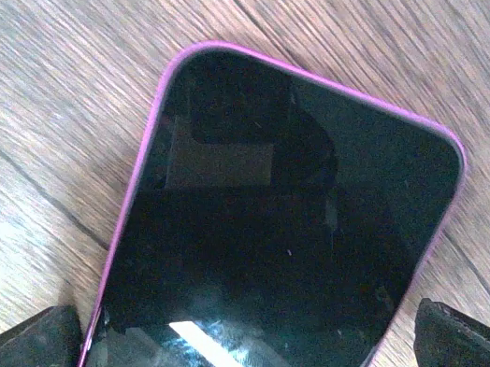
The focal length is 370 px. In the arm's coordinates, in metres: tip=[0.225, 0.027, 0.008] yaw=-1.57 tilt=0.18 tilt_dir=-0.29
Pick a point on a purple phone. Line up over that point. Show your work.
Purple phone: at (289, 198)
Spot straight below the gripper: (246, 326)
Error right in the image: about 0.010 m
Error up in the image: about 0.035 m
Image right, in the arm's axes = (cos(yaw), sin(yaw)) = (cos(-1.57), sin(-1.57)) = (0.001, -1.000)
Image up, in the arm's axes = (-sin(yaw), cos(yaw)) = (1.000, 0.001)
Move = error right * image right + error up * image up = 0.010 * (0.001, -1.000) + 0.035 * (1.000, 0.001) = (0.035, -0.010) m
Goal = tip + move = (0.225, 0.027) + (0.035, -0.010) = (0.260, 0.017) m
Length of the move = sqrt(0.035^2 + (-0.010)^2) = 0.036 m
Lined up already (within 0.02 m)? 0.036 >= 0.02, so no
